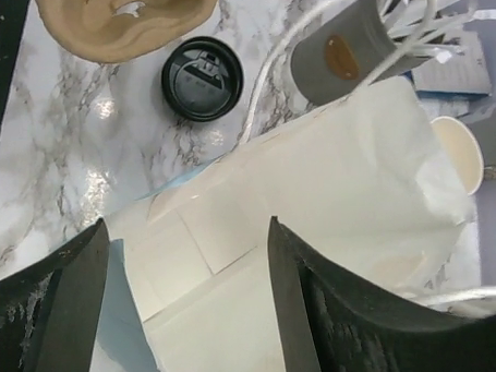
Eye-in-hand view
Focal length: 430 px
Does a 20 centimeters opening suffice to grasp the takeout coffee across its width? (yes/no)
Yes
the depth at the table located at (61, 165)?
It's 43.6 centimeters away.
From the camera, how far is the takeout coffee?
It's 49.1 centimeters away.
